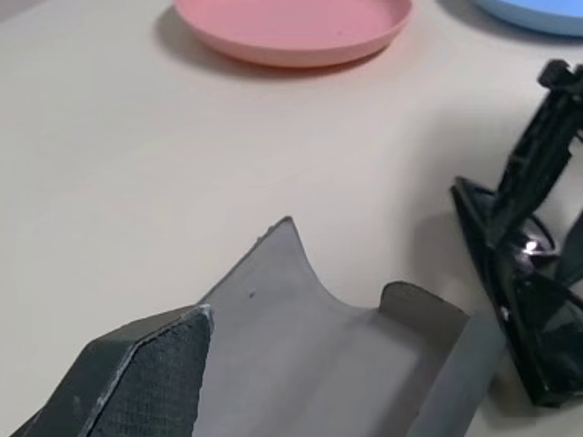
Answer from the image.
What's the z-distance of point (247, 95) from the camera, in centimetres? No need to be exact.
Looks like 42 cm.
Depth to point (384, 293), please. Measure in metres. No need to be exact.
The depth is 0.26 m.
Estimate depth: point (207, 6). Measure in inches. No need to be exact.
Around 21 in.
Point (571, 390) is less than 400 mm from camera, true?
Yes.
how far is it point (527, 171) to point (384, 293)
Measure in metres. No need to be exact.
About 0.08 m.
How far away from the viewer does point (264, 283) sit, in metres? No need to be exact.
Looks like 0.27 m.
